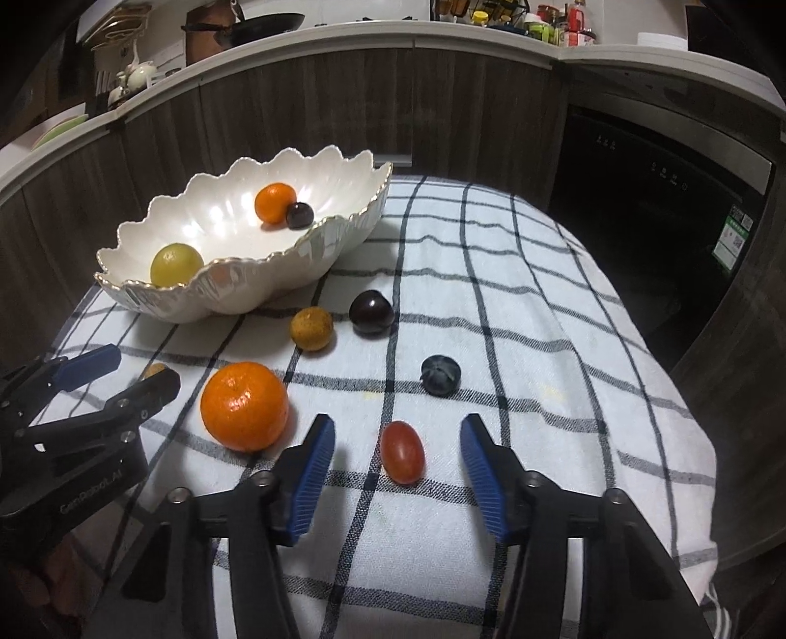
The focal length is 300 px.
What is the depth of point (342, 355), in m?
0.178
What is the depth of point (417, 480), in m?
0.124
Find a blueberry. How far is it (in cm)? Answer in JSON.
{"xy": [441, 375], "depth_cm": 15.1}
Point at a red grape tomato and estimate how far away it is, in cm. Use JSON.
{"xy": [403, 452], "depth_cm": 12.1}
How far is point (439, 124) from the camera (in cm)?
62.7
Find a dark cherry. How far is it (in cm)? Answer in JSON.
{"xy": [371, 312], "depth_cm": 17.7}
